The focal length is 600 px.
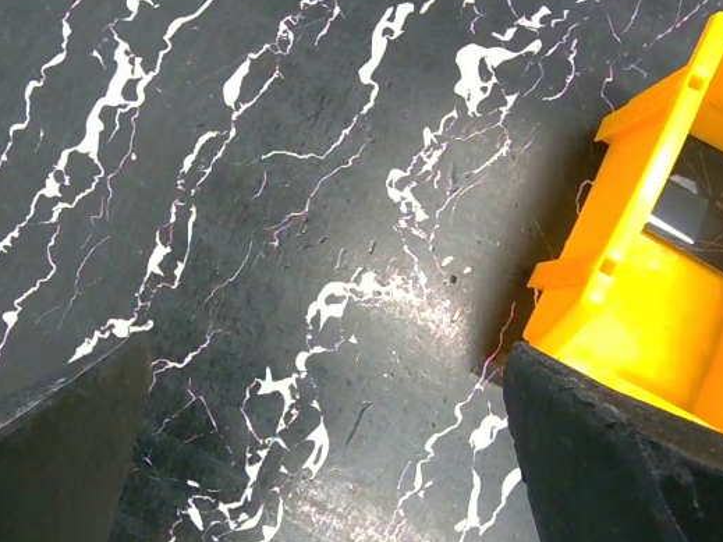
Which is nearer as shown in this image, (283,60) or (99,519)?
(99,519)

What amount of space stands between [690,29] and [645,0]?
1.20 inches

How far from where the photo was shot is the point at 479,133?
33.1 centimetres

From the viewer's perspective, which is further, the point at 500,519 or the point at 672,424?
the point at 500,519

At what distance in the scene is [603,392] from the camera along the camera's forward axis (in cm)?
10.8

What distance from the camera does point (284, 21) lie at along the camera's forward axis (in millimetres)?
324

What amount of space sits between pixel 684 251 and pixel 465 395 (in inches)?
5.62

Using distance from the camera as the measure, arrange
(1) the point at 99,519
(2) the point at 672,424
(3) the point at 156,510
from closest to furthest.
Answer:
(2) the point at 672,424 → (1) the point at 99,519 → (3) the point at 156,510

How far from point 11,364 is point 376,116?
22.8 centimetres

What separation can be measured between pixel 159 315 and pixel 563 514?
9.37 inches

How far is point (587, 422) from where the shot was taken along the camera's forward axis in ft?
0.335

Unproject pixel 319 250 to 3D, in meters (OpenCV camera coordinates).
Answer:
(-0.022, -0.011, 0.315)

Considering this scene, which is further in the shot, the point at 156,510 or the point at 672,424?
the point at 156,510

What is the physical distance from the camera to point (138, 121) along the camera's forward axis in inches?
12.20

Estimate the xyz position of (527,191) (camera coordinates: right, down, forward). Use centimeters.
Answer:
(8.9, -4.3, 33.2)

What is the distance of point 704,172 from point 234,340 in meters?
0.270

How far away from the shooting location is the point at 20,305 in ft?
0.968

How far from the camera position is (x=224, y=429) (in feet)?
0.990

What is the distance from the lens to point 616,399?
105mm

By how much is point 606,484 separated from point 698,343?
27.8cm

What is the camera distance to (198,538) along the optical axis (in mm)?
296

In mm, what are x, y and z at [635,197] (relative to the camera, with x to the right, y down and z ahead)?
(113, -30, 254)

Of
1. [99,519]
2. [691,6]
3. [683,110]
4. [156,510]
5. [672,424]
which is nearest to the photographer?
[672,424]
